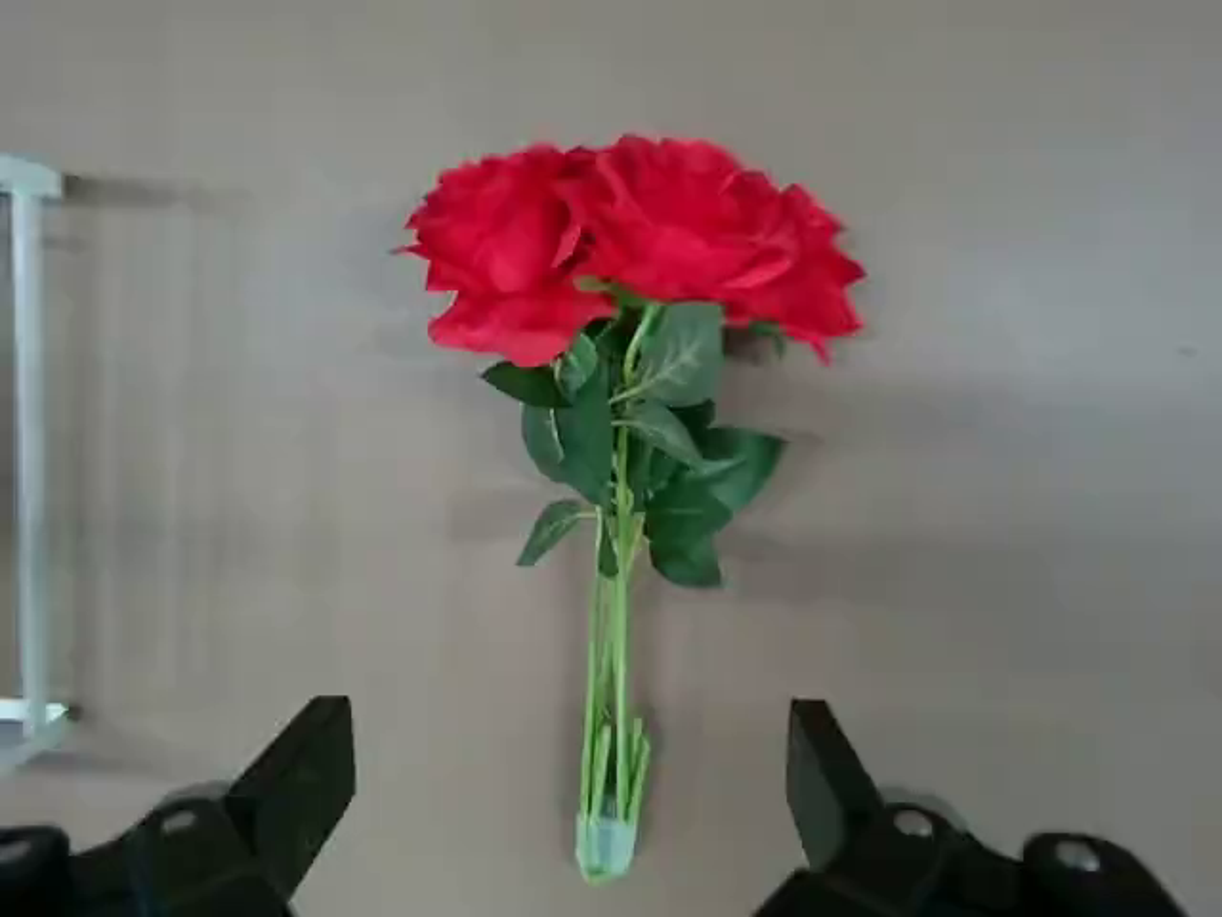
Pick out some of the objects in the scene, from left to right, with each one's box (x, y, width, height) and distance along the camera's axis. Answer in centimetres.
1. white metal rack: [0, 155, 69, 617]; 41.9 cm
2. red flower bouquet: [403, 136, 460, 745]; 29.6 cm

